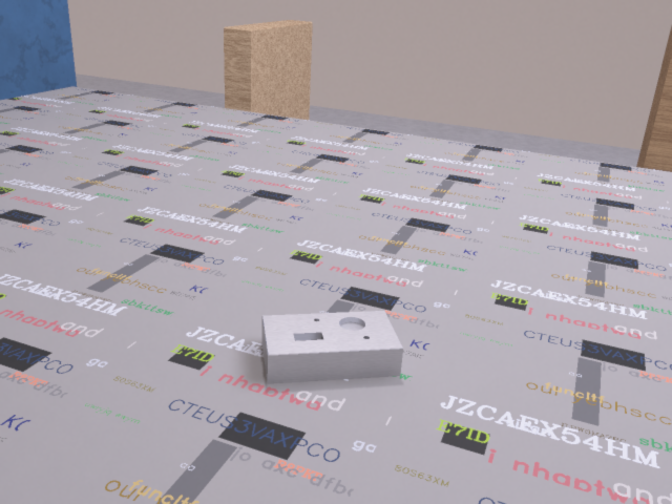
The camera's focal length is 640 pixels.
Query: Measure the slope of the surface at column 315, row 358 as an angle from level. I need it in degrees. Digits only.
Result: 89
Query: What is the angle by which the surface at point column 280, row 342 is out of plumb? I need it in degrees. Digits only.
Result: 90
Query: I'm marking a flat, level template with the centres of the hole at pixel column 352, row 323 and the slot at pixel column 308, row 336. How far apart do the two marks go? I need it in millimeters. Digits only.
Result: 38
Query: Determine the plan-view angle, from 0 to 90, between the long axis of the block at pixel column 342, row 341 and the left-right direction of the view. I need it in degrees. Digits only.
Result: 10
